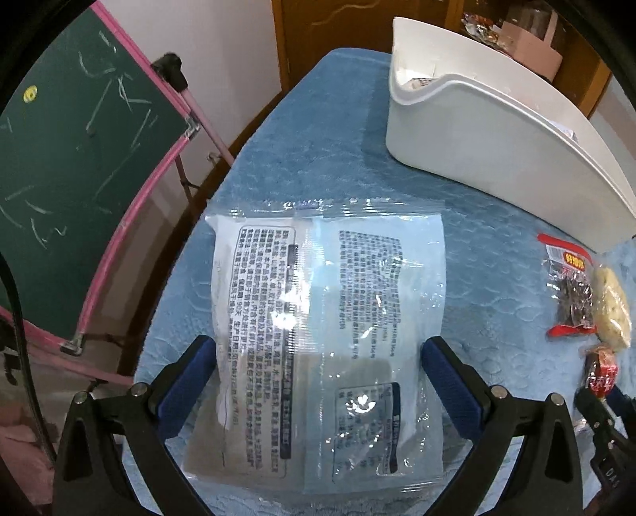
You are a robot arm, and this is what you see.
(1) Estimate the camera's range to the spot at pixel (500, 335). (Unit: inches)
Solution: approx. 3.9 inches
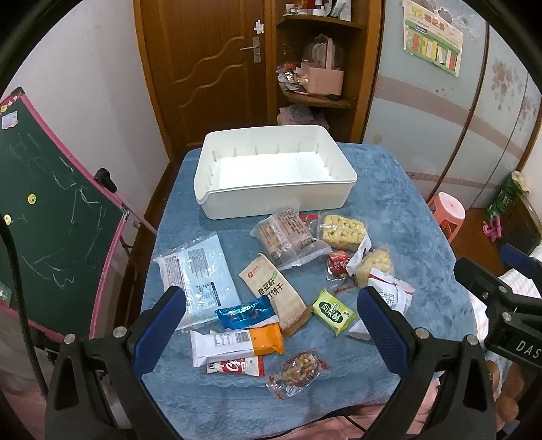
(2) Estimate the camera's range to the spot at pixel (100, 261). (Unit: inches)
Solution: approx. 18.6 inches
